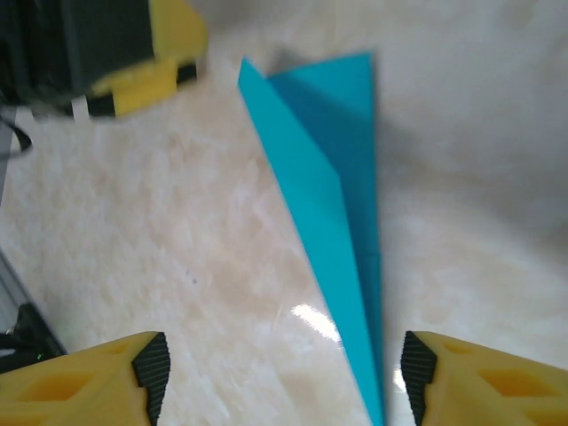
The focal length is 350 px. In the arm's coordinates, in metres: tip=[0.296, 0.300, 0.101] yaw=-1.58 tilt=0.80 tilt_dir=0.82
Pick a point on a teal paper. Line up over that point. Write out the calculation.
Teal paper: pixel (312, 111)
Where the gripper would land: (402, 298)
Error right in the image ≈ -0.047 m
Error up in the image ≈ 0.101 m
Image right, in the arm's axes = (cos(yaw), sin(yaw)) = (cos(-1.58), sin(-1.58)) = (-0.009, -1.000)
Image up, in the arm's axes = (-sin(yaw), cos(yaw)) = (1.000, -0.009)
Move = error right * image right + error up * image up = -0.047 * (-0.009, -1.000) + 0.101 * (1.000, -0.009) = (0.101, 0.046) m
New position = tip + move = (0.296, 0.300) + (0.101, 0.046) = (0.397, 0.346) m
Distance to move = sqrt(0.101^2 + 0.046^2) = 0.111 m
Lined up to begin with (within 0.02 m)? 0.111 >= 0.02, so no
